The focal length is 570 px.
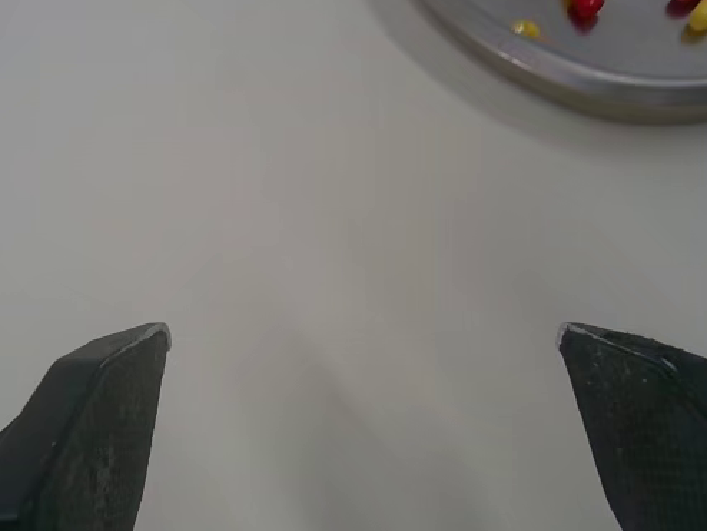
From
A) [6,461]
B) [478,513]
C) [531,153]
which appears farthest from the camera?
[531,153]

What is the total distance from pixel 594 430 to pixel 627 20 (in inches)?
6.75

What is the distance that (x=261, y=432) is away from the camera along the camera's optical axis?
0.517ft

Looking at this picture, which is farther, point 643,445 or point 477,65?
point 477,65

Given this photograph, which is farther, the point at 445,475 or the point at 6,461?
the point at 445,475

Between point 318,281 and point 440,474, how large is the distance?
2.63 inches

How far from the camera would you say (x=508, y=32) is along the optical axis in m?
0.18

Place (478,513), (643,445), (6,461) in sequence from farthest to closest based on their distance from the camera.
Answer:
(478,513) > (643,445) > (6,461)

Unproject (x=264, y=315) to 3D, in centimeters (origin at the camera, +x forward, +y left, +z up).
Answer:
(17.2, 2.7, -1.6)

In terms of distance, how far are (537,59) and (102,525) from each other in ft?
0.56

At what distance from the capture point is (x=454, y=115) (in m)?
0.20

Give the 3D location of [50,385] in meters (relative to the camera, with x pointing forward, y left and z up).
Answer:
(0.067, 0.038, -0.015)

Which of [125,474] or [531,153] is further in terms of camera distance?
[531,153]

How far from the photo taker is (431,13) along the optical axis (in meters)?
0.21

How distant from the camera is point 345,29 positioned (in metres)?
0.22

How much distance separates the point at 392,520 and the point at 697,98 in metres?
0.15

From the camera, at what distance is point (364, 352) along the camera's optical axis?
0.547 feet

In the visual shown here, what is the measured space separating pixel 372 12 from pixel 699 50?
112 millimetres

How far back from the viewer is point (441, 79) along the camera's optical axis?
203 millimetres

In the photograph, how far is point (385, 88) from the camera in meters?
0.20

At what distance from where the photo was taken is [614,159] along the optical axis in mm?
187

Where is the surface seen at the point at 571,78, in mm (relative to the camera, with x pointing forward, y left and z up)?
(173, -65, 56)
